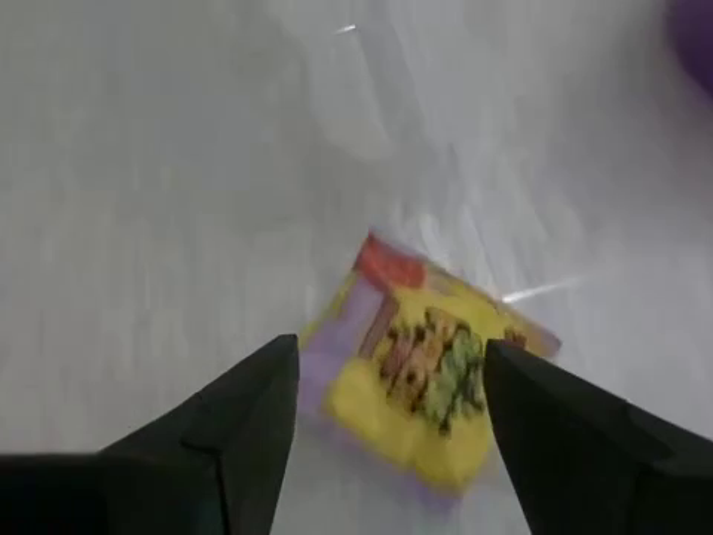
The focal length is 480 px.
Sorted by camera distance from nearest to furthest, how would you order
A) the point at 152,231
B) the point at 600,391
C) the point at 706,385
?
the point at 600,391 < the point at 706,385 < the point at 152,231

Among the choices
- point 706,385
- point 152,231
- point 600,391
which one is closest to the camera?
point 600,391

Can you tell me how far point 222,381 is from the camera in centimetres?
7.7

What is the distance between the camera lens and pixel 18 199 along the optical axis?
0.691 ft

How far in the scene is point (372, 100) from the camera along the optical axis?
0.210 meters

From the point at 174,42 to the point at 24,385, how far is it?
6.50 inches

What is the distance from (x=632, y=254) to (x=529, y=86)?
0.081 m

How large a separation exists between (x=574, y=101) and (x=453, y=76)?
51 millimetres

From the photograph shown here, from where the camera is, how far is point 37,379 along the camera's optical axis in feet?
0.627

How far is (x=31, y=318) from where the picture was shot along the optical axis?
19.7 centimetres

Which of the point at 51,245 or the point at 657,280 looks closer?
the point at 657,280

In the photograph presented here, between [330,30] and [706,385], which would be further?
[330,30]

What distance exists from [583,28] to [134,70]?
0.667ft

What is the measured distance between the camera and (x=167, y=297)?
195mm

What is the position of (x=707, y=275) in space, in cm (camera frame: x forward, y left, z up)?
(18.3, -13.3, -0.3)

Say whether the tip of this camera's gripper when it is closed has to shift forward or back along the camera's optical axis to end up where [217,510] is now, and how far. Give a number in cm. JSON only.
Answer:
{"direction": "back", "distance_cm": 5.3}

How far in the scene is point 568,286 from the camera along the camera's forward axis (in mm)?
186

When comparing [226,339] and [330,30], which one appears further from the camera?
[330,30]

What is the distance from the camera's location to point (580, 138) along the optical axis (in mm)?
199

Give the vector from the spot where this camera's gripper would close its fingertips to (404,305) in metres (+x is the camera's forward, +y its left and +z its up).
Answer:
(0.065, -0.009, 0.006)

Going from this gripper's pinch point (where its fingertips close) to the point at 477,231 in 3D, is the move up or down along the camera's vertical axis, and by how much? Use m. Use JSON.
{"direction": "up", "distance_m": 0.034}

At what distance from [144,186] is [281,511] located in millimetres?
145

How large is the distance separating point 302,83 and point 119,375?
14.6cm

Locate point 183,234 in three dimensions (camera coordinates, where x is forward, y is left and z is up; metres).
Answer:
(0.201, 0.073, 0.014)

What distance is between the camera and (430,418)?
16.7cm

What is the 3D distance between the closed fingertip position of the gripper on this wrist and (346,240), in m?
0.092

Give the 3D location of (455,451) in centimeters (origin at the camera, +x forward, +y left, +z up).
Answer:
(16.8, -3.4, -6.4)
